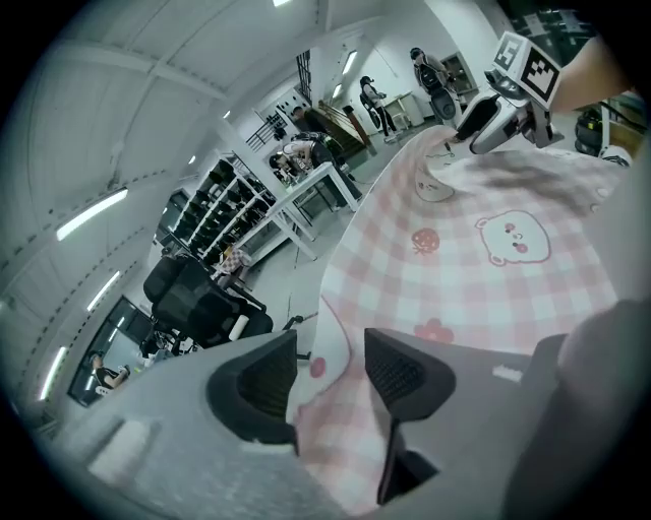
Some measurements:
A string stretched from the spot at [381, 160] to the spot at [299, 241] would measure 226 centimeters.
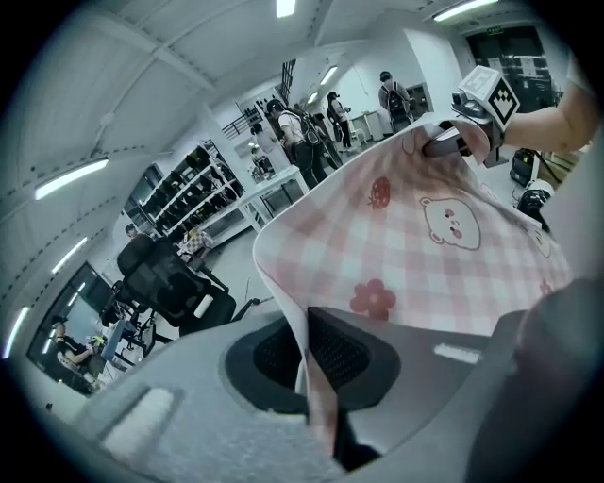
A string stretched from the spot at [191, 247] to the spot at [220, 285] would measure 169 centimeters.
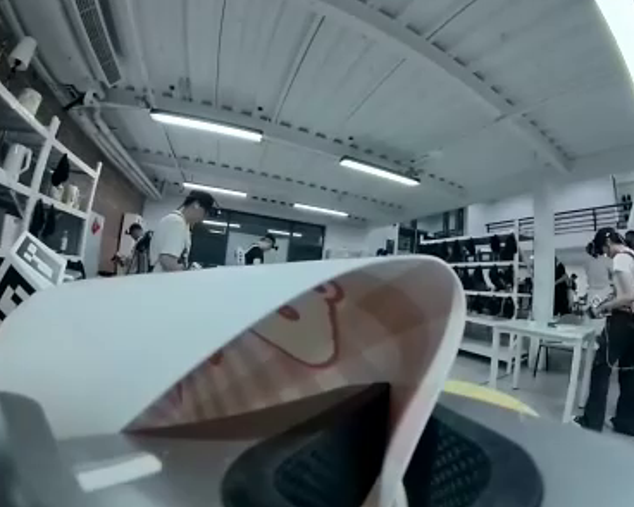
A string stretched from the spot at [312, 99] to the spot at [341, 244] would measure 365 centimeters.
